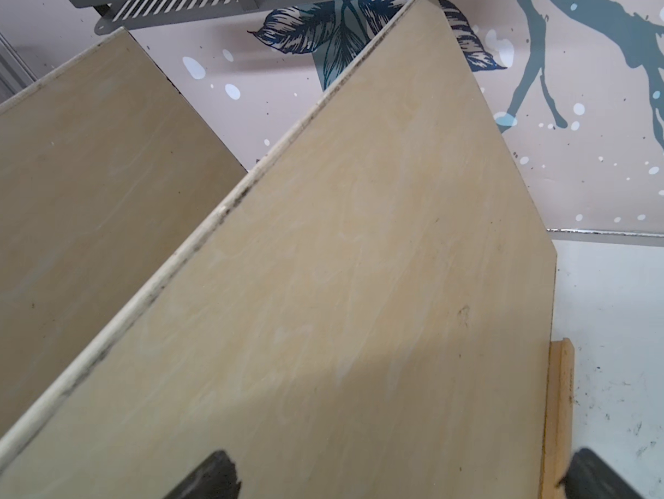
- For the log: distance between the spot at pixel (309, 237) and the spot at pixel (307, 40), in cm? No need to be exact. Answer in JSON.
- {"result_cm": 42}
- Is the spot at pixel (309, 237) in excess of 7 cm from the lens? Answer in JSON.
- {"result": true}
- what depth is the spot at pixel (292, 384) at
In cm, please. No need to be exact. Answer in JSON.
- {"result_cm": 14}
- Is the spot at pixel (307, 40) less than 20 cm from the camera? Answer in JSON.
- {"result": false}
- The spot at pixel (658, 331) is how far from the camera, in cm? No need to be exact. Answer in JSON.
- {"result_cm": 35}
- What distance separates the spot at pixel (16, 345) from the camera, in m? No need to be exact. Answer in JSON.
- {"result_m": 0.22}
